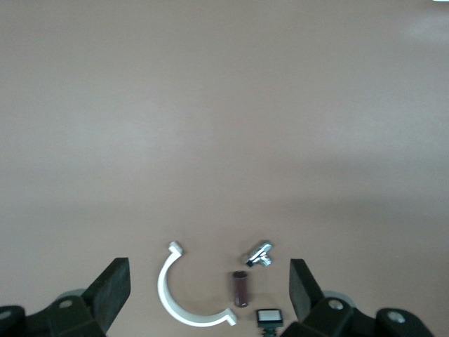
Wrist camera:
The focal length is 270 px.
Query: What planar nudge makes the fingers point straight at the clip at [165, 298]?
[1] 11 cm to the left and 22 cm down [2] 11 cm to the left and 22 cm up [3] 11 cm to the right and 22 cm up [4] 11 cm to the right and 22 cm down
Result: 1
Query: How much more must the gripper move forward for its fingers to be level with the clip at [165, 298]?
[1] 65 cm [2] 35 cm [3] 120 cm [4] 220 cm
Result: 2
